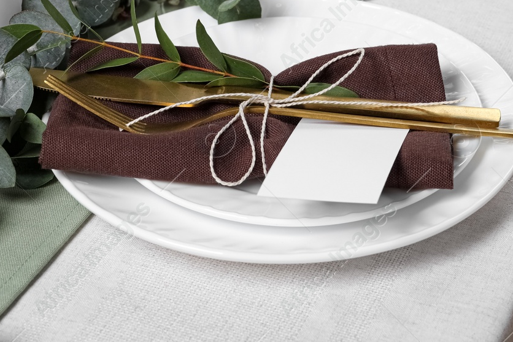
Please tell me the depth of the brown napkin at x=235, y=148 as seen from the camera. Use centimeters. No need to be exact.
It's about 70 cm away.

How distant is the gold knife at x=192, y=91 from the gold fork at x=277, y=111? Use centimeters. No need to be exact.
5 cm or so.

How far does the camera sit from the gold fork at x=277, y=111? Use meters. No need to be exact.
0.72 m or so.

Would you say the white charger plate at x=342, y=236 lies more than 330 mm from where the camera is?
Yes.

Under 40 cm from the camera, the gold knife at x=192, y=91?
No.

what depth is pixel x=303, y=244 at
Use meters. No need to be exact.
0.67 m, roughly.

